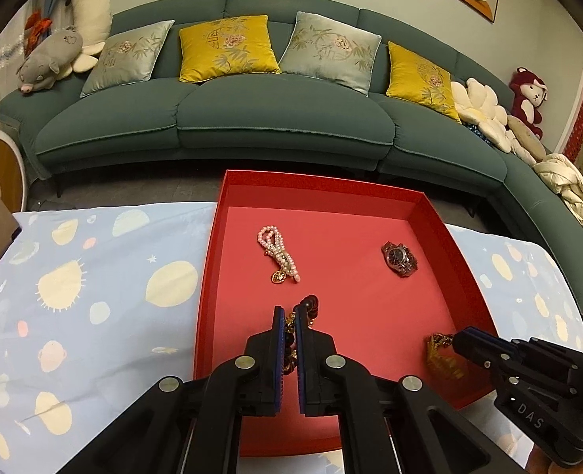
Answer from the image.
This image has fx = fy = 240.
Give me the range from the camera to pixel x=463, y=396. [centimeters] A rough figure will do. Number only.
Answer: 15
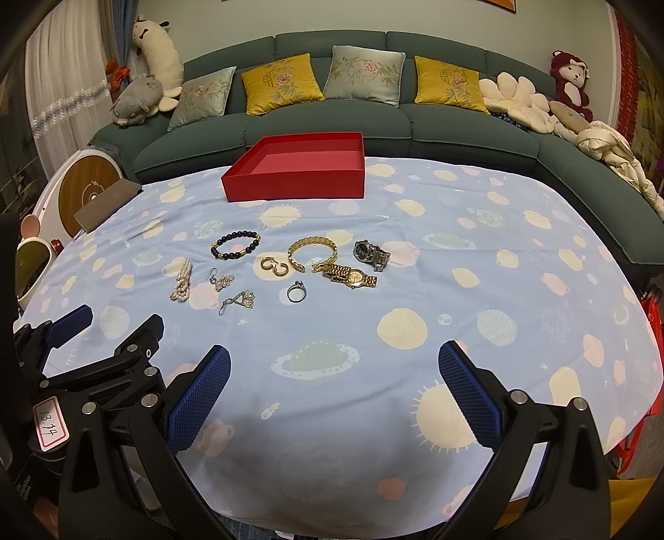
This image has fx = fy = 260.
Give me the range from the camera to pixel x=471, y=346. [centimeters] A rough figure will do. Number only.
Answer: 21
